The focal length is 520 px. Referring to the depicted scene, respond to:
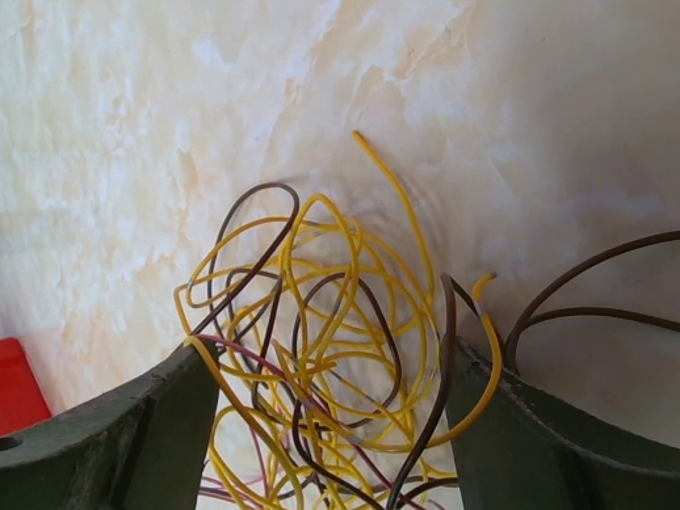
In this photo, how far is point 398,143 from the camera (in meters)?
0.153

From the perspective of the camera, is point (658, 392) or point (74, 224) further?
point (74, 224)

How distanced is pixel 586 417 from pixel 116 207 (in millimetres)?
275

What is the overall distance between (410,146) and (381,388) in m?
0.080

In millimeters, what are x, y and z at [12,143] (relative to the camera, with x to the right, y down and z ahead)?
(-260, -88, 410)

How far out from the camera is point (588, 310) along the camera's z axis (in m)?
0.121

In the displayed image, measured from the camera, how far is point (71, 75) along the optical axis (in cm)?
30.8

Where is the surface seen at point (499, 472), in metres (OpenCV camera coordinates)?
(0.030, 0.041, 0.094)

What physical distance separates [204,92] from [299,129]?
0.200ft

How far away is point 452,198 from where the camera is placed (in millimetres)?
143

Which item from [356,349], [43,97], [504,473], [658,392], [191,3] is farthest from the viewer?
[43,97]

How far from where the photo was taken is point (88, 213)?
0.327 m

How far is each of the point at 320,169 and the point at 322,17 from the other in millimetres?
48

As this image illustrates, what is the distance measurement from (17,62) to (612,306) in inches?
16.27

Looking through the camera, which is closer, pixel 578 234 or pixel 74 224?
pixel 578 234

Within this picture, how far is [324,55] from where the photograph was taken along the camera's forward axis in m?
0.167

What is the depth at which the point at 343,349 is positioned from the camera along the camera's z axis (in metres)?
0.182

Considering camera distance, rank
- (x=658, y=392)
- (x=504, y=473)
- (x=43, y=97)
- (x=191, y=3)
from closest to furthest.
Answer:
(x=504, y=473)
(x=658, y=392)
(x=191, y=3)
(x=43, y=97)

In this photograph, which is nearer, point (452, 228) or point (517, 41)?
point (517, 41)

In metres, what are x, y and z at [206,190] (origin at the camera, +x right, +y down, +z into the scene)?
(-0.059, -0.028, 0.228)

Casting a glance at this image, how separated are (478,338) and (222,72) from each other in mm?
143

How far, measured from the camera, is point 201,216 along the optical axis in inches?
9.21

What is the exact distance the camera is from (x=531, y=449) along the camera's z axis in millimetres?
80
